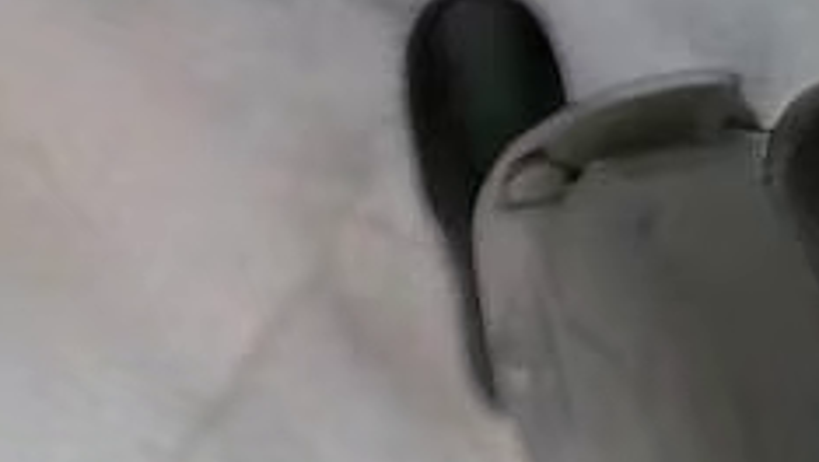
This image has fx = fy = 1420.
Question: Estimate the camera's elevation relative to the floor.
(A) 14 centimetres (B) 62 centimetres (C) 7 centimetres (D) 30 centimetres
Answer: (B)

